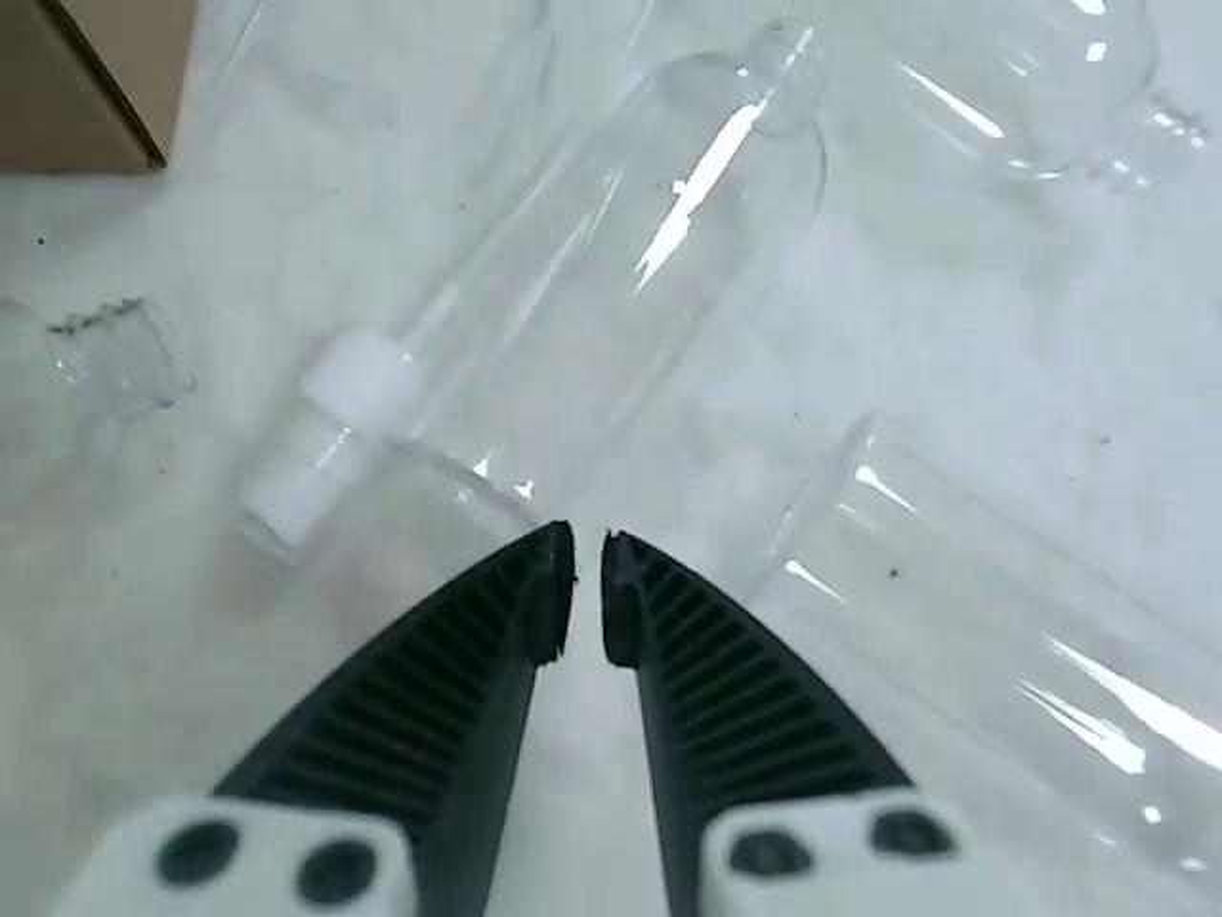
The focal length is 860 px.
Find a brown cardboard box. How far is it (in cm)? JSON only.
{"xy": [90, 67], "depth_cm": 15.0}
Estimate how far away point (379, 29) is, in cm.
19.7
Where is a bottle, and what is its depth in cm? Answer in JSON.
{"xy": [520, 373], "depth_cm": 17.5}
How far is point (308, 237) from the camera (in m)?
0.181
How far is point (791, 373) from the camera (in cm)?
17.9
